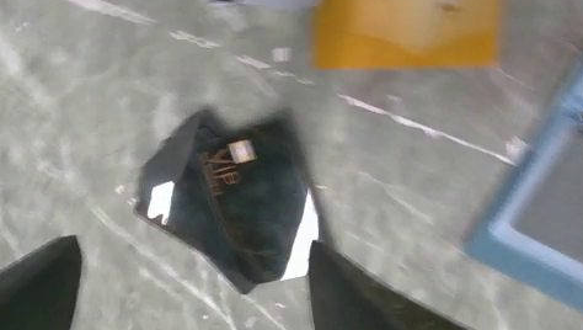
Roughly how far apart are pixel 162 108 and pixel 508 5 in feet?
0.59

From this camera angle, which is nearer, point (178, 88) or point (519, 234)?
point (519, 234)

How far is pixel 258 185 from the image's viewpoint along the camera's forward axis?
0.942 feet

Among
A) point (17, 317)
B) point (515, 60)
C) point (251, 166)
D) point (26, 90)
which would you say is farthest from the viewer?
point (26, 90)

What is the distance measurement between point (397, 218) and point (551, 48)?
4.11 inches

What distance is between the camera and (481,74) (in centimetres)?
26.4

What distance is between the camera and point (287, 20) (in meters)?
0.28

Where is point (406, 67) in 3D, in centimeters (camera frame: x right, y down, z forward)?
(5.4, -4.7, 27.0)

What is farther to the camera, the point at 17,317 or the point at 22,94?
the point at 22,94

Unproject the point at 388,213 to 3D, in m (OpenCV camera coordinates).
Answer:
(0.049, 0.026, 0.288)

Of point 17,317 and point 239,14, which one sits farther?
point 239,14

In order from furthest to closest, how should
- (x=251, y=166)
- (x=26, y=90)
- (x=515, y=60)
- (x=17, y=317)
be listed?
(x=26, y=90), (x=251, y=166), (x=515, y=60), (x=17, y=317)

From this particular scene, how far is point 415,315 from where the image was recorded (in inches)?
3.85

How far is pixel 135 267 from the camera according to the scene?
0.33 meters

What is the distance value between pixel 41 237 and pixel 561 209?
0.993 feet

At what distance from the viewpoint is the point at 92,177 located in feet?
1.05

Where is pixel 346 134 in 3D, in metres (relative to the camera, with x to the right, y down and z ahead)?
(0.027, -0.015, 0.283)

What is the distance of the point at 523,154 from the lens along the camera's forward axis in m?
0.27

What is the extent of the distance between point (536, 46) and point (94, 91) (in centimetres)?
23.2

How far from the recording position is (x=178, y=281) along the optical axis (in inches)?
12.72

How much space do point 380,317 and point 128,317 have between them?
28.4cm

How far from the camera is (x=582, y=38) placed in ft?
0.83

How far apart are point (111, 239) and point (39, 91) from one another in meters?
0.10
